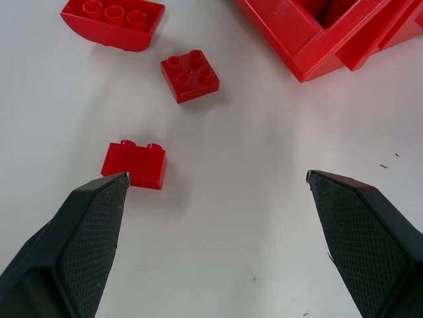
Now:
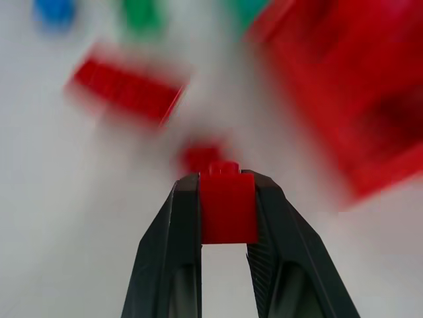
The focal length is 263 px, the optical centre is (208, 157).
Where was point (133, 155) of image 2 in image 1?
[125, 71]
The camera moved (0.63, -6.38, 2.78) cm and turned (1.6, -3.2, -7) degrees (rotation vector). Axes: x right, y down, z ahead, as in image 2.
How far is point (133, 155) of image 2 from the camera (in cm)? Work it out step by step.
Same point in image 1: (125, 71)
Lens distortion: small
Without the rotation = (125, 71) rotated by (-1.6, 3.2, 7) degrees = (152, 72)
Parallax in y = 72 - 155 = -83 px
Pixels from centre = 72 - 157 = -85 px
Depth = (focal length * move down - pixels from centre * move ahead) / parallax = (263 * (-6.38) - (-85) * 2.78) / (-83) = (-1677.94 - (-236.3)) / (-83) = -1441.64 / (-83) = 17.4 cm
